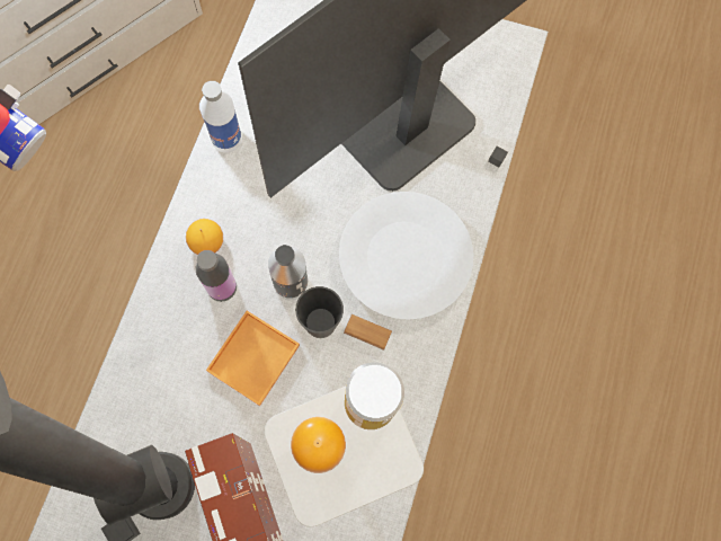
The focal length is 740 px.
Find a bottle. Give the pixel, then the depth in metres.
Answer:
[288,272], 1.123 metres

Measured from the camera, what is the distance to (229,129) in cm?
124.6

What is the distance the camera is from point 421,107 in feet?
4.020

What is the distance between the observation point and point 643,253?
7.007ft

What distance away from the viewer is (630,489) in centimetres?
194.7

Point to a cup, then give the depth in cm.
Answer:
(319, 311), 123.8 cm

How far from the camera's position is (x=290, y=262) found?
1.096m

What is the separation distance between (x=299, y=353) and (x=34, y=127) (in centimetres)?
53.3

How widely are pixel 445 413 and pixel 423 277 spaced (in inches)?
32.38

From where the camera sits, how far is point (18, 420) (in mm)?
590

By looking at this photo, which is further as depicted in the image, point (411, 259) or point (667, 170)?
point (667, 170)

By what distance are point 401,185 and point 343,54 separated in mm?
400

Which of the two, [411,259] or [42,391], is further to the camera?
[42,391]

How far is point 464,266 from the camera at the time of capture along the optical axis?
49.37 inches

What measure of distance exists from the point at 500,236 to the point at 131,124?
115.1 cm

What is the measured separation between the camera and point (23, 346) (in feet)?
6.553

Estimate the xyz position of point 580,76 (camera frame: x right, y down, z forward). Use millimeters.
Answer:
(671, -594, 2295)

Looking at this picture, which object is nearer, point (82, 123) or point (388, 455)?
point (388, 455)

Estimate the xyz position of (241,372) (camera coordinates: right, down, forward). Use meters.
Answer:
(-0.196, 0.168, 1.205)

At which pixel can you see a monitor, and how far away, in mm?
[361,79], 1034 mm
